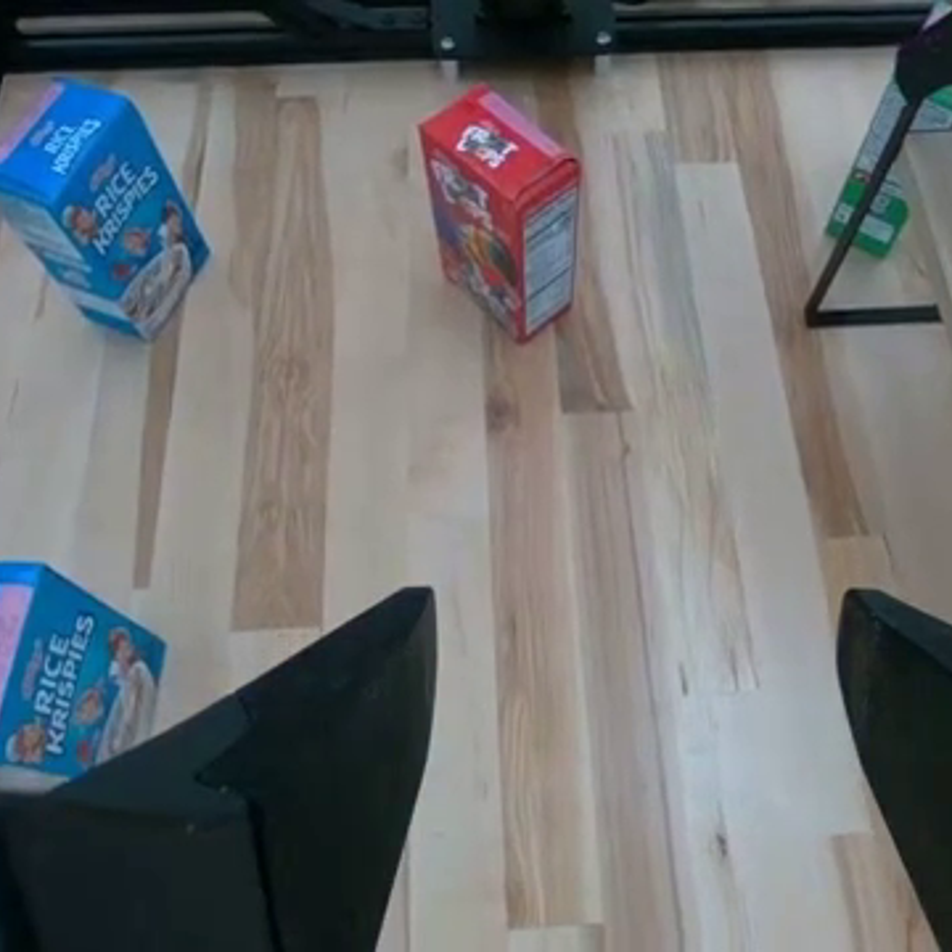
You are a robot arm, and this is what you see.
Prompt: Along its longest axis, how long is the red box?
[A] 0.133 m [B] 0.077 m
Response: [A]

